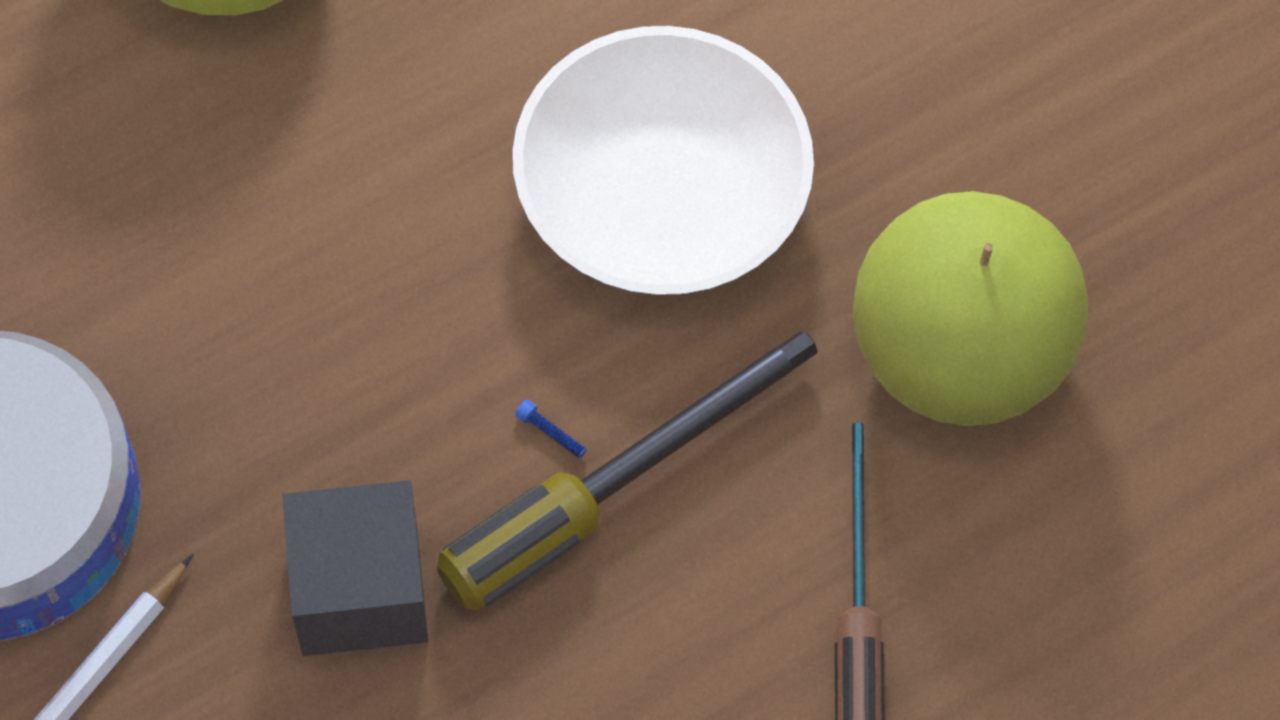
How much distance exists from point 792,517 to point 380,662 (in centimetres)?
12.7

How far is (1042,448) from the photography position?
88.5 centimetres

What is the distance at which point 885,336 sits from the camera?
0.849 m

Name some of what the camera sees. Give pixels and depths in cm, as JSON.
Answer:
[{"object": "block", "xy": [354, 568], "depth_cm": 82.7}, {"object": "bowl", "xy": [663, 160], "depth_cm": 91.6}]

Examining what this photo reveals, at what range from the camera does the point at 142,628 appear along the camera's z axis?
852mm

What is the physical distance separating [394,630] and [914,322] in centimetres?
17.0

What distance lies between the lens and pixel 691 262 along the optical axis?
901 millimetres

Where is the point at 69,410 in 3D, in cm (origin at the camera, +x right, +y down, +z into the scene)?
(-16.1, 1.4, 84.5)

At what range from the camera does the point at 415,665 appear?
2.803ft

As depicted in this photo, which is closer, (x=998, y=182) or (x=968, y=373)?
(x=968, y=373)

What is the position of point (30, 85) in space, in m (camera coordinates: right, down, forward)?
(-0.188, -0.085, 0.926)

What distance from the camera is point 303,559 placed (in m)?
0.828

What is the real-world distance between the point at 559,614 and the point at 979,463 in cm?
13.2

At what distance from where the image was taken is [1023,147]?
3.035 feet

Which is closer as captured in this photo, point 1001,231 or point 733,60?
point 1001,231

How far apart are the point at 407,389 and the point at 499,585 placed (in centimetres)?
7.4

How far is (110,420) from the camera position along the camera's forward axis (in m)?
0.846
